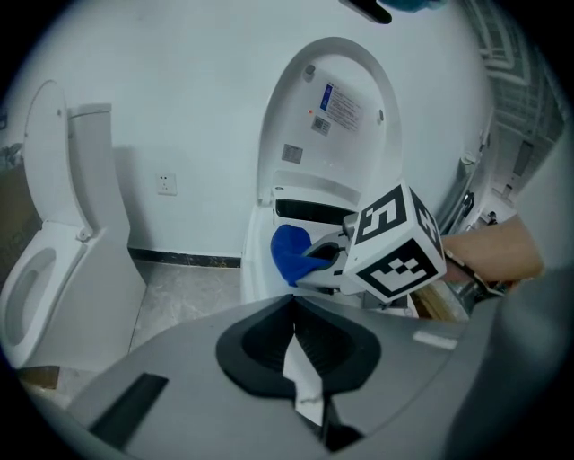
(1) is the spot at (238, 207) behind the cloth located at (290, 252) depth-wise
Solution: yes
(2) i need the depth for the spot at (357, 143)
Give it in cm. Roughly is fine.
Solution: The camera sees the spot at (357, 143) at a depth of 35 cm.
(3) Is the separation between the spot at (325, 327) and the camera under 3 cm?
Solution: no
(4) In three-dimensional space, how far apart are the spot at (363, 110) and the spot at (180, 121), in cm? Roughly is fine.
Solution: From the spot at (363, 110) to the spot at (180, 121) it is 57 cm.
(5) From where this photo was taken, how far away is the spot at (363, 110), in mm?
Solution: From the viewpoint of this photo, the spot at (363, 110) is 306 mm away.
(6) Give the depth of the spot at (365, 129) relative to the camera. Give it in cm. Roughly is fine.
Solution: The distance from the camera to the spot at (365, 129) is 33 cm.
